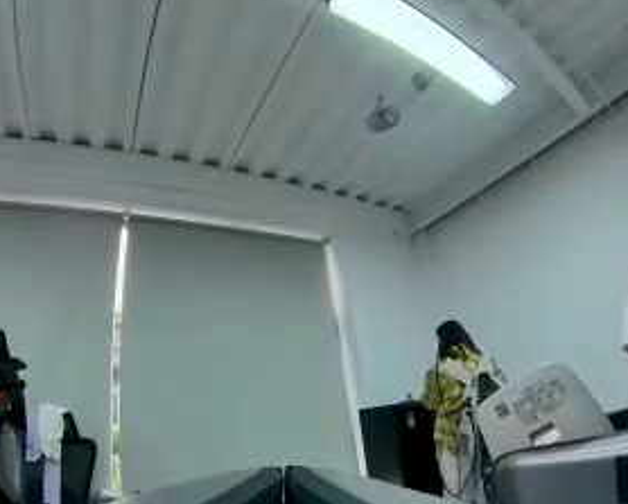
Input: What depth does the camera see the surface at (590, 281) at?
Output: Depth: 2.45 m.
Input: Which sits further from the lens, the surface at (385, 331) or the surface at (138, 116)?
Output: Looks like the surface at (385, 331).
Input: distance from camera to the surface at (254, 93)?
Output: Roughly 2.28 m from the viewpoint.
